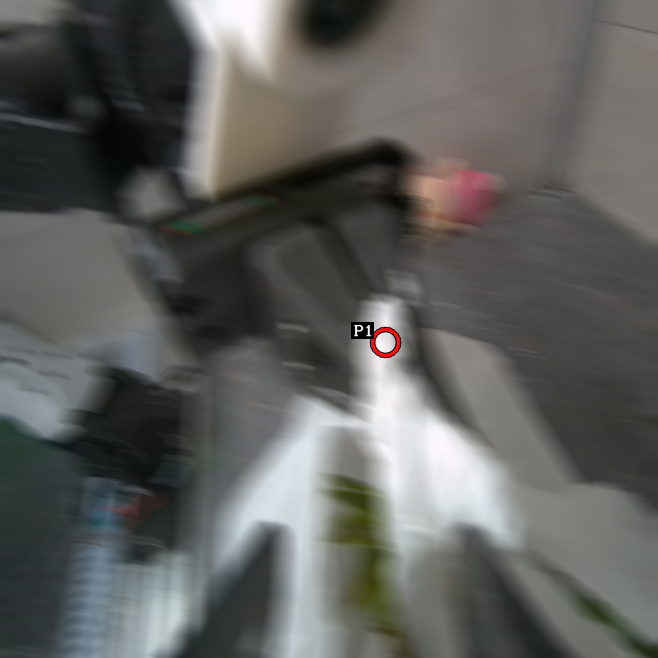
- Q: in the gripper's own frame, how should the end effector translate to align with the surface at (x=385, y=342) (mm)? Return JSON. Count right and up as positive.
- {"right_mm": 2, "up_mm": 40}
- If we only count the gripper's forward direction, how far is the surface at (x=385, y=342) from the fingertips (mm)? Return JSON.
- {"value_mm": 26}
